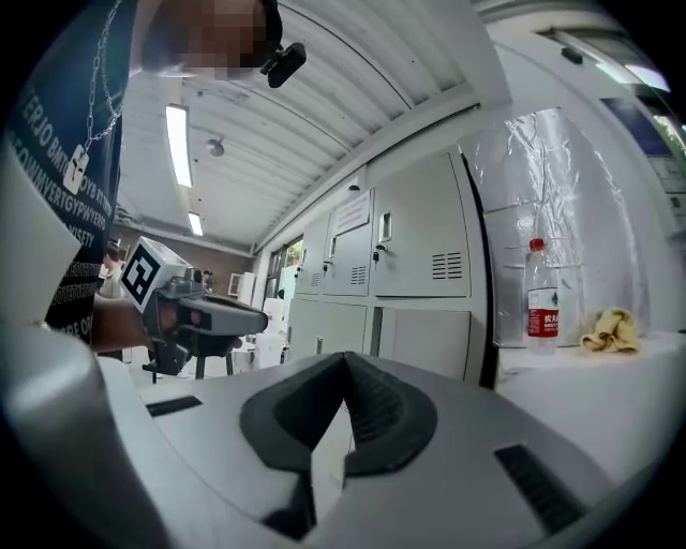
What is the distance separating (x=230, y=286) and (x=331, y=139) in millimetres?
4556

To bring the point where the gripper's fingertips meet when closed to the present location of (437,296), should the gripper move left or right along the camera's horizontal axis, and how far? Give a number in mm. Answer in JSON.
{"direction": "right", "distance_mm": 221}

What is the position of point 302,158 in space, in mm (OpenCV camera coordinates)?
(-493, -1336, 1631)

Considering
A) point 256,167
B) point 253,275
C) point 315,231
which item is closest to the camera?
point 315,231

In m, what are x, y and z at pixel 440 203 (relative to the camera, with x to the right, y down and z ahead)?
(0.252, -0.184, 0.375)

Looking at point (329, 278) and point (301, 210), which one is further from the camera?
point (301, 210)

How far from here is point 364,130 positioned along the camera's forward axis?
4.077ft

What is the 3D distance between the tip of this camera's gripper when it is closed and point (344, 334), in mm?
469

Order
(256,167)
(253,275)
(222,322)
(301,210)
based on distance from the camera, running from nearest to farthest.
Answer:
(222,322)
(256,167)
(301,210)
(253,275)

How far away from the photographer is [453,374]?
0.877ft

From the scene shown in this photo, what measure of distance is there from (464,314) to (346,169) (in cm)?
172.2

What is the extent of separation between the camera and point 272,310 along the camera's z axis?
2.033 meters

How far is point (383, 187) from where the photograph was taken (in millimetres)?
551

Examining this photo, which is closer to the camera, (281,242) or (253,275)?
(281,242)

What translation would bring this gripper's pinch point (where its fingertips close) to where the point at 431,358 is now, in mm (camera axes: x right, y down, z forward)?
(201, 141, 207)

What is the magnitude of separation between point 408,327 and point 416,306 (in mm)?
57

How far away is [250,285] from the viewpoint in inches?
156.48

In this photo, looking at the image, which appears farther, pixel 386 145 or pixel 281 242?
pixel 281 242

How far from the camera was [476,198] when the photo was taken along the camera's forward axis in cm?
36.4

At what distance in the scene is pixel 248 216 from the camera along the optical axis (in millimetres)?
3007

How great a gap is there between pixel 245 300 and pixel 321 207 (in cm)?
330.2

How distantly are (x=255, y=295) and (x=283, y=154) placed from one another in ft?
11.702

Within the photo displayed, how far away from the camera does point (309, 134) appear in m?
1.315

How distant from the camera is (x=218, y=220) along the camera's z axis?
3131 mm

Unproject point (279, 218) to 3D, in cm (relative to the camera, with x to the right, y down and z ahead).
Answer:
(-133.4, -110.1, 306.0)

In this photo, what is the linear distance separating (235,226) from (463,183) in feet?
14.654

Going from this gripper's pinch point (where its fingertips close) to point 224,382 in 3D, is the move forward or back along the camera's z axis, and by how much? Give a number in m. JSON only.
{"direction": "back", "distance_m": 0.055}
